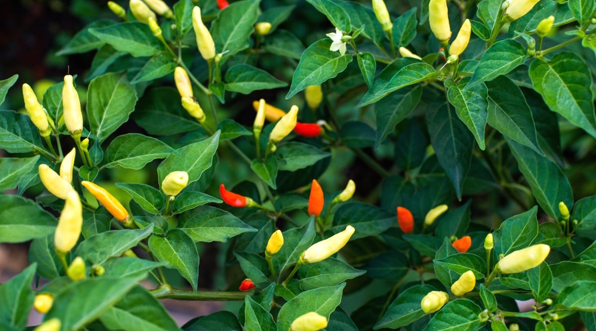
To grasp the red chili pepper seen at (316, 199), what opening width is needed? 1.1 centimetres.
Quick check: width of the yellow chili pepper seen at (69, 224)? 1.3 centimetres.
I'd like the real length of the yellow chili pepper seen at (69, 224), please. 3.5 centimetres.
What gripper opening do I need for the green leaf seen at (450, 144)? 3.0 centimetres.
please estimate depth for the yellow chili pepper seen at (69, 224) 44.5 centimetres.
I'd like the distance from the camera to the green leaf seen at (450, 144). 59.2 centimetres.
